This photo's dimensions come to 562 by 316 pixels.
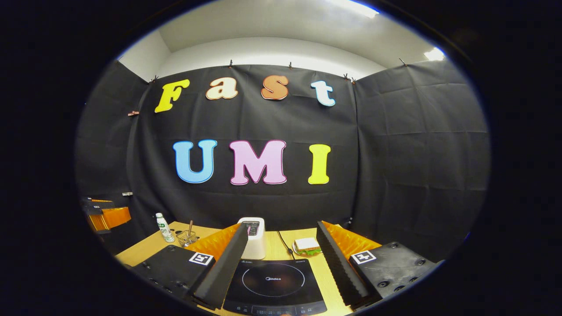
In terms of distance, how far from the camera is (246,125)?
870mm

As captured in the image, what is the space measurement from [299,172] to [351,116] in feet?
2.289

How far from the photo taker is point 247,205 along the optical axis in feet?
2.884

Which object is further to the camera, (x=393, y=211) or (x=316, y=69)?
(x=316, y=69)

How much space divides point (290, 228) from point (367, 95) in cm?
135.4

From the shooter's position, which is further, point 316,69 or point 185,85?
point 316,69

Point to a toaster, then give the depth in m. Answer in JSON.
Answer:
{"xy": [254, 239], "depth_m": 0.471}

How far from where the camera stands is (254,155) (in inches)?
34.64

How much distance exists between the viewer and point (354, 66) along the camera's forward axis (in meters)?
1.138

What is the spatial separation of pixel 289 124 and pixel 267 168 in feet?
1.196

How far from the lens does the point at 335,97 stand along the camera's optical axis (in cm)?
100.6

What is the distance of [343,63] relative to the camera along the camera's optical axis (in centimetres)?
111.0

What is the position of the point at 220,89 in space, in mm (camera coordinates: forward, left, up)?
(831, 443, 595)

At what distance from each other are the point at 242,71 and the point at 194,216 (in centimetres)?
129.0

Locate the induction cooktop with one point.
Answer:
(274,283)

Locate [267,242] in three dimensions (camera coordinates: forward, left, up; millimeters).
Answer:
(642, 76, -492)

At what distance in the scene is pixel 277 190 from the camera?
0.911m

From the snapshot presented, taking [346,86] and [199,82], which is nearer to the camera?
[199,82]

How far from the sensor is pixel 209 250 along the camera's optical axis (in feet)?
0.257
